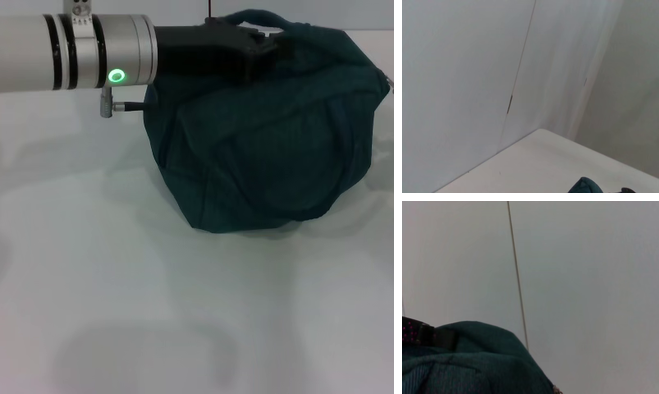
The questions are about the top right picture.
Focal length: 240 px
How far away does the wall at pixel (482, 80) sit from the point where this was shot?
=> Estimated at 39.4 cm.
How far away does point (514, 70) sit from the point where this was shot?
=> Estimated at 48.1 cm.
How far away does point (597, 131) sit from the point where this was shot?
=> Estimated at 158.1 cm.
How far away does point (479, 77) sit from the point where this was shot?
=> Estimated at 38.4 cm.
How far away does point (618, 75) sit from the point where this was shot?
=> Estimated at 148.3 cm.
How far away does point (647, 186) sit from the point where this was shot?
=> Estimated at 65.3 cm.
